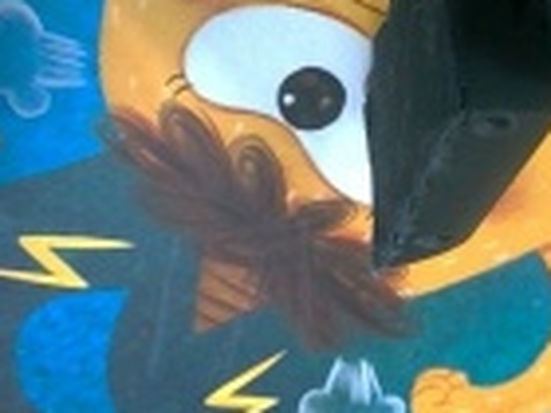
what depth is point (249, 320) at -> 125 millimeters
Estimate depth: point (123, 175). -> 113 millimeters
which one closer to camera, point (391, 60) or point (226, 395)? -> Point (391, 60)
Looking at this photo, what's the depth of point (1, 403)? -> 130 millimeters
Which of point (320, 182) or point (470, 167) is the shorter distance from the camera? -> Point (470, 167)
